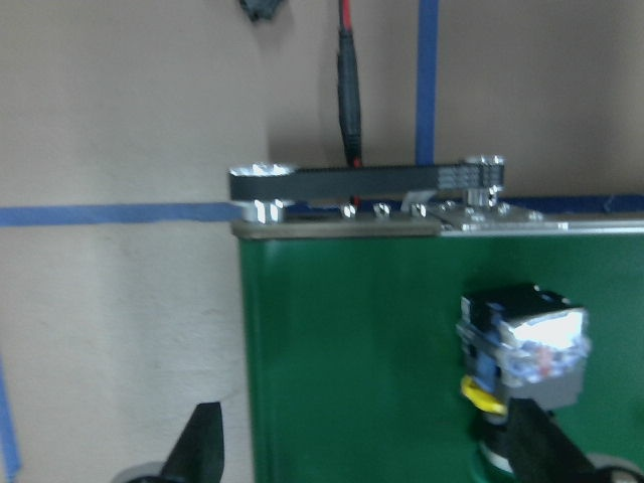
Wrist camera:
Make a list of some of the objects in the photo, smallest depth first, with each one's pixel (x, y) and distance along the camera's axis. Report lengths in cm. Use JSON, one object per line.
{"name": "black plastic part", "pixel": [302, 184], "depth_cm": 17.6}
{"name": "black plastic part", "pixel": [520, 301], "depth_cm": 18.4}
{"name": "black plastic part", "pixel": [347, 72], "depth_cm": 22.7}

